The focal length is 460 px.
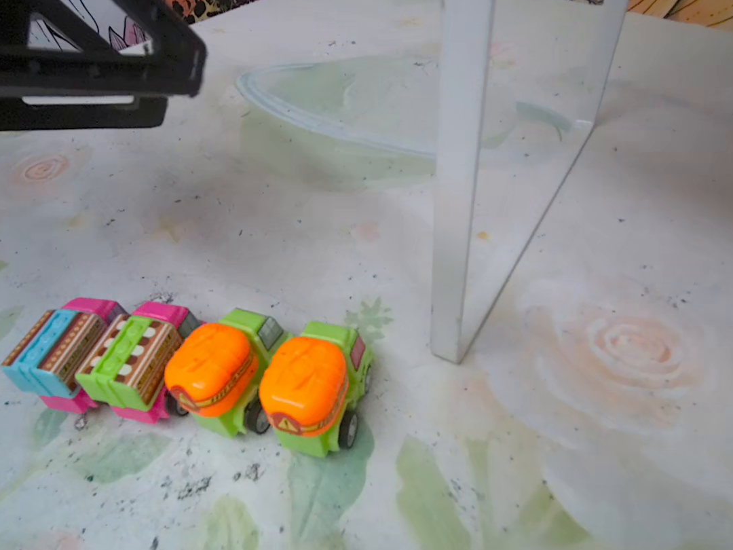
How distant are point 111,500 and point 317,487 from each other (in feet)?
0.25

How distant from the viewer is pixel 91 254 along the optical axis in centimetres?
25.5

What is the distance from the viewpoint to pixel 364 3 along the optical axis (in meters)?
0.53

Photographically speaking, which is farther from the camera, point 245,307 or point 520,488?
point 245,307

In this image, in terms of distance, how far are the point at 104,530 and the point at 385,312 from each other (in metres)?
0.14

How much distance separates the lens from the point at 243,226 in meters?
0.26

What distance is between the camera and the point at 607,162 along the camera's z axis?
0.28 m

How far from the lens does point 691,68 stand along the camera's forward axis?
1.173ft

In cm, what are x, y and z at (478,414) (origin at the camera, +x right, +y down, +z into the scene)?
(4.2, 5.0, 16.9)

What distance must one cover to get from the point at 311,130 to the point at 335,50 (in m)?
0.14

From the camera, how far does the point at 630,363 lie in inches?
7.16

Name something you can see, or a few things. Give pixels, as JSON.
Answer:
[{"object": "clear plastic bowl", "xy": [324, 117]}]

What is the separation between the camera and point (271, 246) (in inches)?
9.80

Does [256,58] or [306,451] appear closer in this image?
[306,451]

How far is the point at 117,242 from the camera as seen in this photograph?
26.1 cm

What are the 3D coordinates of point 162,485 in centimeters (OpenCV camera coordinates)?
(-7.5, 7.2, 15.5)

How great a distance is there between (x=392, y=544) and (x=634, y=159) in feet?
0.81
